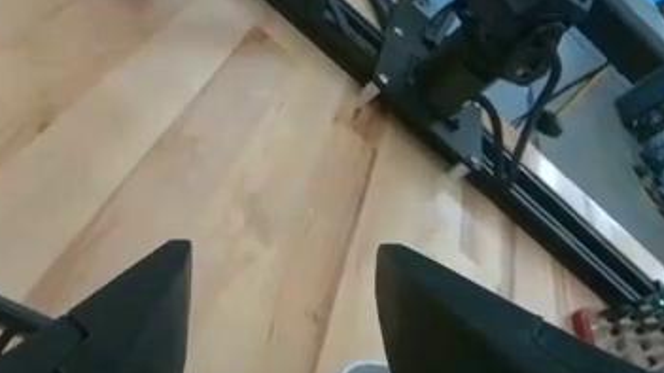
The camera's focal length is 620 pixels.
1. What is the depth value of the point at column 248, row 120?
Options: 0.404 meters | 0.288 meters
0.404 meters
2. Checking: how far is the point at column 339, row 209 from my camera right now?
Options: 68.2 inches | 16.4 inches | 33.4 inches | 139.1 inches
16.4 inches
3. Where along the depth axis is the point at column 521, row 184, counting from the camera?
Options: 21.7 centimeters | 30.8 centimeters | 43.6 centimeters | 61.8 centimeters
61.8 centimeters
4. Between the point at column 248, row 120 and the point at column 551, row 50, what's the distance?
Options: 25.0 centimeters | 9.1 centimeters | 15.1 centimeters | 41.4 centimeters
25.0 centimeters
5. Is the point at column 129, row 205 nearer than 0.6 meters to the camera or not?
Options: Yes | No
Yes
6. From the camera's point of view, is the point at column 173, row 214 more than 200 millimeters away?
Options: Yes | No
Yes
